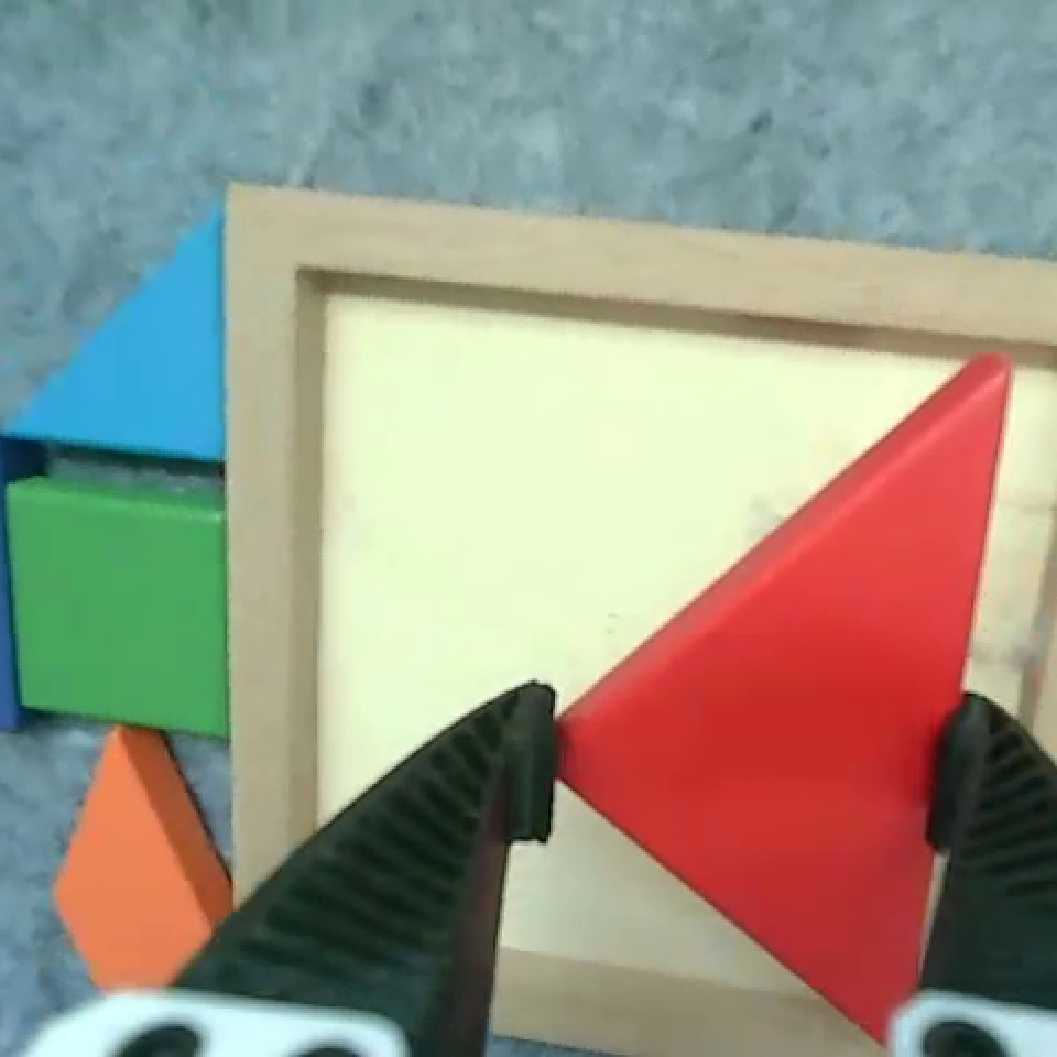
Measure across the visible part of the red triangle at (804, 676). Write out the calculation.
Real span: about 3.9 cm
Endpoints: (634, 649), (958, 701)
Apparent span = sqrt((958 - 634)^2 + (701 - 649)^2) = 328 px
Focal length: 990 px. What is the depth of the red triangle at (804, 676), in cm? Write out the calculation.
Distance = focal length * real span / apparent span = 990 * 3.9 / 328 = 11.8 cm
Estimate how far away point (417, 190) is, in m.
0.132
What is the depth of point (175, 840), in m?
0.152
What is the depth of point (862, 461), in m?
0.115
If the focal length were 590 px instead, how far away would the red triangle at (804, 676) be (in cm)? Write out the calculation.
Distance = focal length * real span / apparent span = 590 * 3.9 / 328 = 7.0 cm
